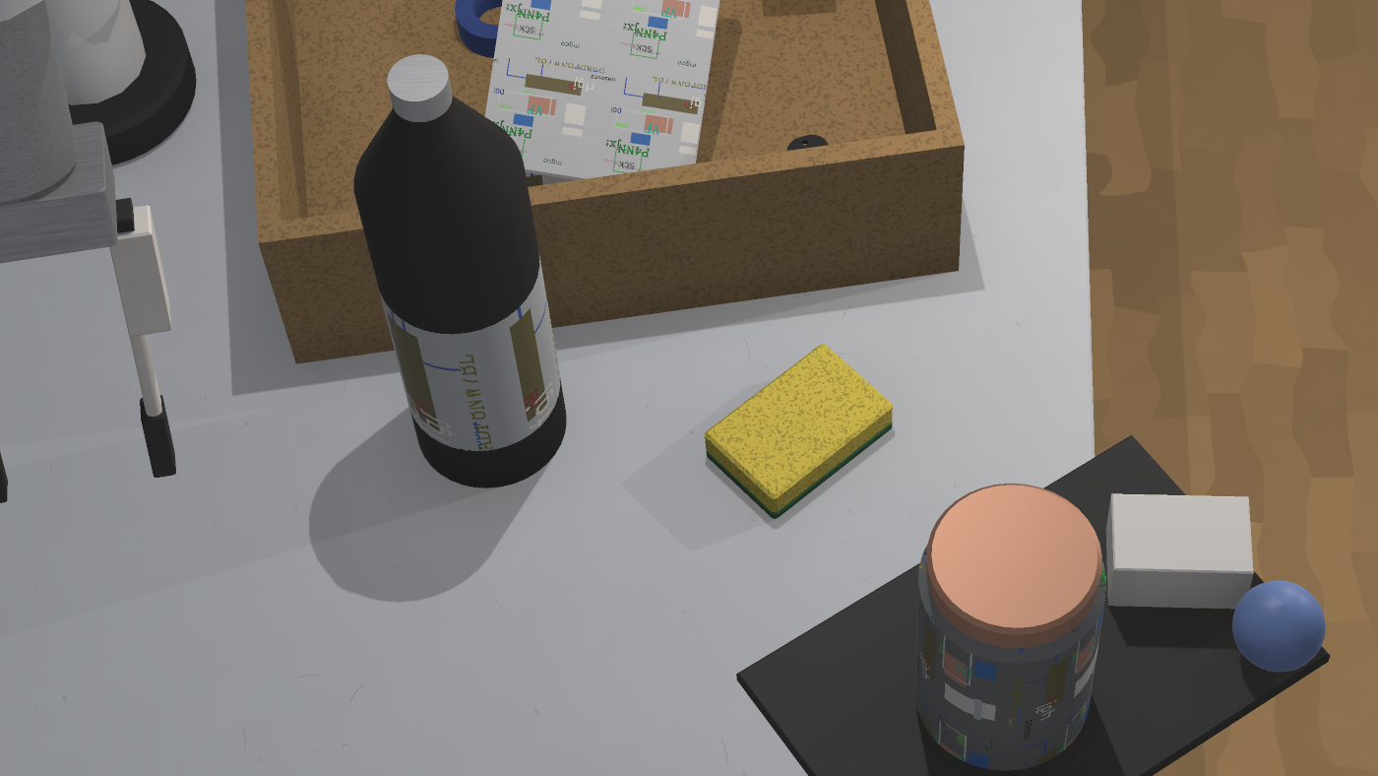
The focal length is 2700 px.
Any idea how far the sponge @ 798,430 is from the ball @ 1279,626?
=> 0.43 metres
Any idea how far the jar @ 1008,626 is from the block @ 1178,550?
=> 0.15 metres
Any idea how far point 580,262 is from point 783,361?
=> 0.13 metres
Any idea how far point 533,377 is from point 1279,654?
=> 0.49 metres
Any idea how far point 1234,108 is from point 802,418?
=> 1.29 metres
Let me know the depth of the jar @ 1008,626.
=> 1.07 metres
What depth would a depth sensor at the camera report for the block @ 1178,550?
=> 1.18 metres
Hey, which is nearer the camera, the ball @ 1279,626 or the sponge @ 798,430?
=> the ball
